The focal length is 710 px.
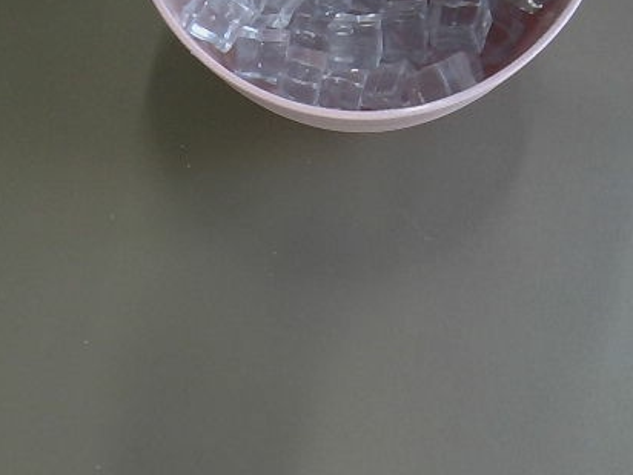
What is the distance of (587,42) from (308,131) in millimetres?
156

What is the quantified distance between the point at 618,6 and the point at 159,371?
310 mm

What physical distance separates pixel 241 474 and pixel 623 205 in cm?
23.9

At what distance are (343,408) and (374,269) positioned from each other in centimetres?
7.3

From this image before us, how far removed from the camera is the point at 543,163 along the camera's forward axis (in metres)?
0.375

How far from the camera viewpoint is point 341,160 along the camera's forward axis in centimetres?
38.0

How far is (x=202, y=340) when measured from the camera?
36.6 centimetres

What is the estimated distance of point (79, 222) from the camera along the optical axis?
1.248 feet

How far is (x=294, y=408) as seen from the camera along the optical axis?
0.357 metres

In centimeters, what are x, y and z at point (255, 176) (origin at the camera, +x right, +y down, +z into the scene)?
(-3.2, -3.2, 38.1)

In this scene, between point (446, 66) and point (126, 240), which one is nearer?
point (446, 66)

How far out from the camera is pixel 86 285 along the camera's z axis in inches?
14.72

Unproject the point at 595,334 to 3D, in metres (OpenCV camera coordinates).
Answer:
(0.141, 0.049, 0.357)

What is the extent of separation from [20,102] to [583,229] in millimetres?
308

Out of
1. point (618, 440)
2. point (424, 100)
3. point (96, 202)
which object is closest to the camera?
point (424, 100)

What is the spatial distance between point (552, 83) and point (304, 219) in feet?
0.489

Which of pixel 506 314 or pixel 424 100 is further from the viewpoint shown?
pixel 506 314

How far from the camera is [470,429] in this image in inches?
13.81

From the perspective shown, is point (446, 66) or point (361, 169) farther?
point (361, 169)

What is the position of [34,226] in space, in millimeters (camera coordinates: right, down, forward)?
(-151, -6, 381)

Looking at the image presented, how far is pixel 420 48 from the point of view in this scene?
1.074 feet

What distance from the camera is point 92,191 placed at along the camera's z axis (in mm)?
383

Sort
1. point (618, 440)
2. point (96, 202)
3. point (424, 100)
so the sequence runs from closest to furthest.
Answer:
point (424, 100)
point (618, 440)
point (96, 202)
